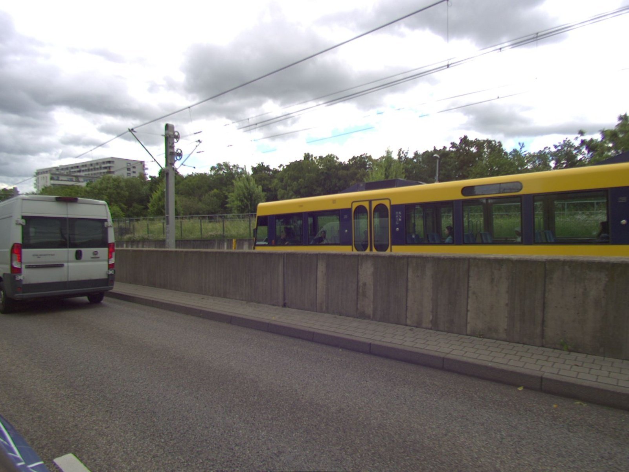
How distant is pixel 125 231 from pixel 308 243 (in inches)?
284

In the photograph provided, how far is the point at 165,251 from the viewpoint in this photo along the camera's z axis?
10.5m

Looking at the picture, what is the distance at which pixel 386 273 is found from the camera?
6.02 meters

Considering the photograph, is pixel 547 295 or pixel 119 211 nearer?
pixel 547 295

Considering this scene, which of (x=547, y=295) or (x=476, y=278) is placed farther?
(x=476, y=278)

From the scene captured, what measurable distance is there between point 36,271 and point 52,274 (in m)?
0.40

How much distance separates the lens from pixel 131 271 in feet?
27.0

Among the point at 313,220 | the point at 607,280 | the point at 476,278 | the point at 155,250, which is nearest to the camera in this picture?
the point at 607,280

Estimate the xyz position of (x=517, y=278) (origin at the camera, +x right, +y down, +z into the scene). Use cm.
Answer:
(249, 51, 481)

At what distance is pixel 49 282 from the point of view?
707 centimetres

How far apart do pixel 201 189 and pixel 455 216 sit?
6085cm

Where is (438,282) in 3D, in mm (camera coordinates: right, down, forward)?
(1738, 635, 5495)

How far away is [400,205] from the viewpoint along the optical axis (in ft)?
38.1

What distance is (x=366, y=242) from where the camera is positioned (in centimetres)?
1231

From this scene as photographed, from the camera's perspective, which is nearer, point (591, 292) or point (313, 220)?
point (591, 292)

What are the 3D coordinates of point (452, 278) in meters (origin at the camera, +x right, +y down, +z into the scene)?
(1.88, 0.56, 5.34)

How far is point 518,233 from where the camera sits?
1113 centimetres

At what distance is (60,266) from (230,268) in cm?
317

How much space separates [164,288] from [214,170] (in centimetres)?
6334

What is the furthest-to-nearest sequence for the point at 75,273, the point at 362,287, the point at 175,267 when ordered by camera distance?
the point at 175,267, the point at 75,273, the point at 362,287

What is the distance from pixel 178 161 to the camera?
1909 centimetres

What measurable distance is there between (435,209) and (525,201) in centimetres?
302

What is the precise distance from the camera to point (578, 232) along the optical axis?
871 centimetres
